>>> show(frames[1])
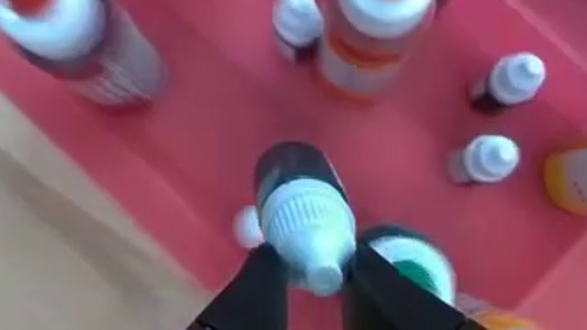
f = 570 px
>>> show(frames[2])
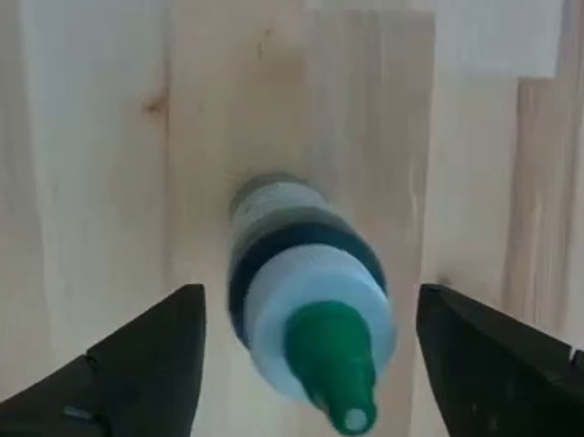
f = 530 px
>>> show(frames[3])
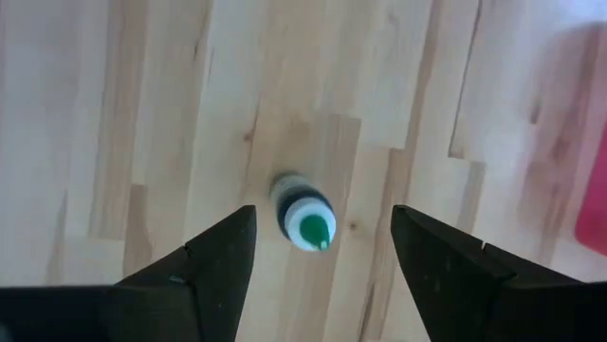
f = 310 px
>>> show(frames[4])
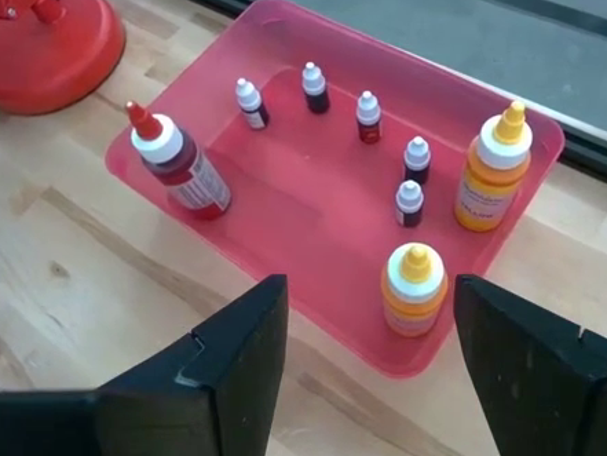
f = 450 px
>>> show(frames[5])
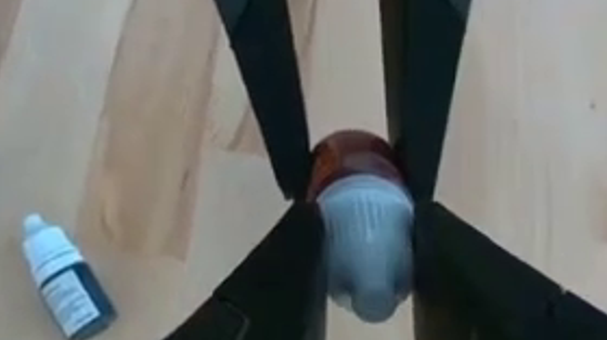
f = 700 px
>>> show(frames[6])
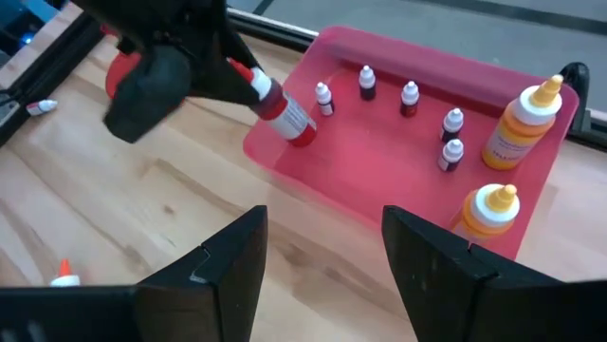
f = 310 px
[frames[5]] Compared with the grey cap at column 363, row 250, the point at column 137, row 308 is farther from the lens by 161 mm.
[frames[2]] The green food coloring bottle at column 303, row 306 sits 93 mm from the camera.
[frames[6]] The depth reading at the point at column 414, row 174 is 330 mm.
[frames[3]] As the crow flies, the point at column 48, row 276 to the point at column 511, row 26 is 444 mm.
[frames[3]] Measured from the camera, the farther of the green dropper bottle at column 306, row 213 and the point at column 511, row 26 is the point at column 511, row 26.
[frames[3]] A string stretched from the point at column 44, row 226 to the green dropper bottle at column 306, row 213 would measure 211 mm.
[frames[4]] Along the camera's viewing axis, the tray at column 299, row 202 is 350 mm out.
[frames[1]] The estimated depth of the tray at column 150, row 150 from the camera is 257 mm.
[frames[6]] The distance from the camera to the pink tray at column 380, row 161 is 345 mm.
